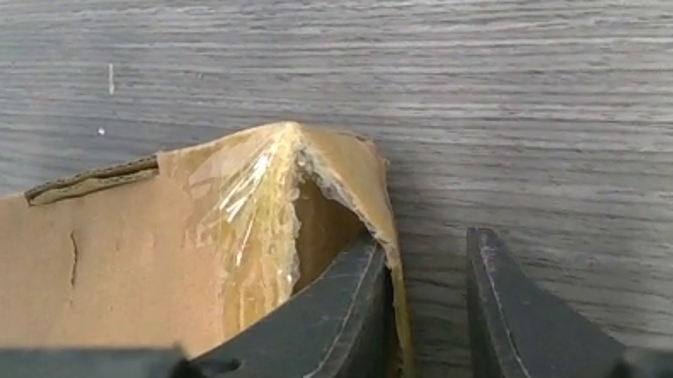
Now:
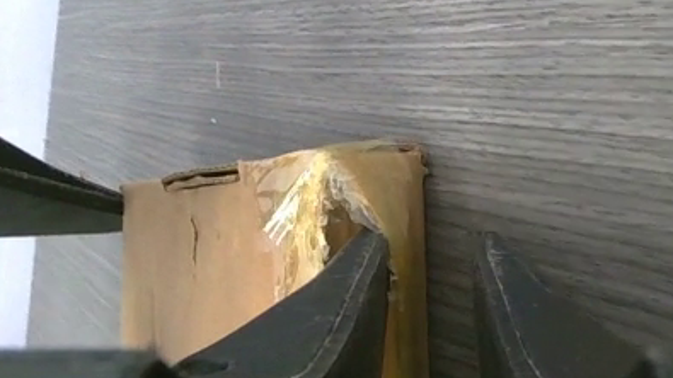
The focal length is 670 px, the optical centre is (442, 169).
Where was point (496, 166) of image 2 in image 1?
[536, 160]
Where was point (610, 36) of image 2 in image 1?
[666, 34]
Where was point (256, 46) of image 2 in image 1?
[178, 46]
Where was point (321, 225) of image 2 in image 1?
moved
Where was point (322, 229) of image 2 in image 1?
moved
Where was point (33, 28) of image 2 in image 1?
out of view
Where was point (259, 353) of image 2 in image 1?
on the gripper
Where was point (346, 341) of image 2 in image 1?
on the gripper
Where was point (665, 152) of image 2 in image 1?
out of view
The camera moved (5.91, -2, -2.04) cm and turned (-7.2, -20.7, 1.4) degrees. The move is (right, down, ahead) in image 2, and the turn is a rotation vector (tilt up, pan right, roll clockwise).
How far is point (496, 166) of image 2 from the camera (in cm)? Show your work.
In image 1: (536, 160)
Lens distortion: small
Corrected for the turn = (536, 160) rotated by (7.2, 20.7, -1.4) degrees = (810, 62)
Parallax in x = 810 - 496 = 314 px
Pixels from centre = 810 - 442 = 368 px
Depth = (focal length · move right - pixels from centre · move ahead) / parallax = (670 · 5.91 - 368 · (-2.04)) / 314 = (3959.7 - (-750.72)) / 314 = 4710.42 / 314 = 15.0 cm
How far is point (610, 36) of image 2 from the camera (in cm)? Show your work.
In image 1: (666, 34)
Lens distortion: small
Corrected for the turn = (666, 34) rotated by (7.2, 20.7, -1.4) degrees = (1000, -110)
Parallax in x = 1000 - 610 = 390 px
Pixels from centre = 1000 - 442 = 558 px
Depth = (focal length · move right - pixels from centre · move ahead) / parallax = (670 · 5.91 - 558 · (-2.04)) / 390 = (3959.7 - (-1138.32)) / 390 = 5098.02 / 390 = 13.1 cm
